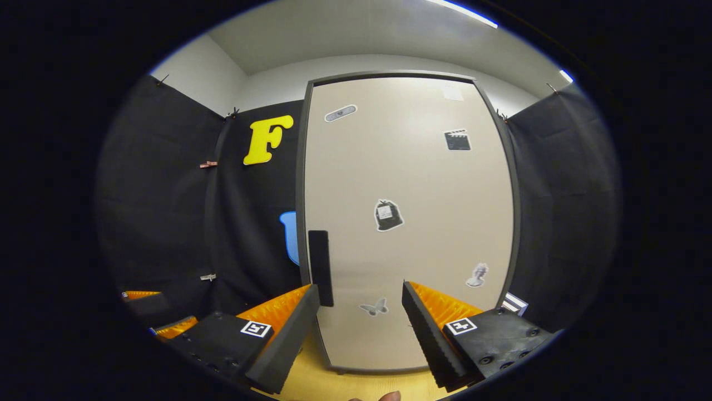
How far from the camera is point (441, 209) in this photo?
9.04 inches

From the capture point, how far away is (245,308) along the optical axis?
627 mm

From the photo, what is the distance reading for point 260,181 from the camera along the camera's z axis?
0.70 metres

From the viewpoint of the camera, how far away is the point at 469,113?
0.22m

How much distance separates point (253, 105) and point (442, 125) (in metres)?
1.15

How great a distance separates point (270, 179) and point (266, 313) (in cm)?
73.7

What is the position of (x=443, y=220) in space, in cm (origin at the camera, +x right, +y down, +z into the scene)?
(12.0, 2.5, 22.9)

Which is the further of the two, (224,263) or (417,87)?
(224,263)

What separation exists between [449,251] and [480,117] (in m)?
0.26

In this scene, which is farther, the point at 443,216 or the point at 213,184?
the point at 213,184

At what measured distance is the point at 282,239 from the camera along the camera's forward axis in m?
0.71

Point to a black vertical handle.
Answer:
(321,268)

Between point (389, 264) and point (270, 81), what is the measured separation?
1472 millimetres

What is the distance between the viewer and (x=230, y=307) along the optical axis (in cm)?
59.8

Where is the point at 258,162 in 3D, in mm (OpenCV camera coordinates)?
(-452, -218, 709)

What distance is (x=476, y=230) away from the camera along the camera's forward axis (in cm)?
21.7

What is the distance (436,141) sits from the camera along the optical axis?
0.771 ft

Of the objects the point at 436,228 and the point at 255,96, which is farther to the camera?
the point at 255,96
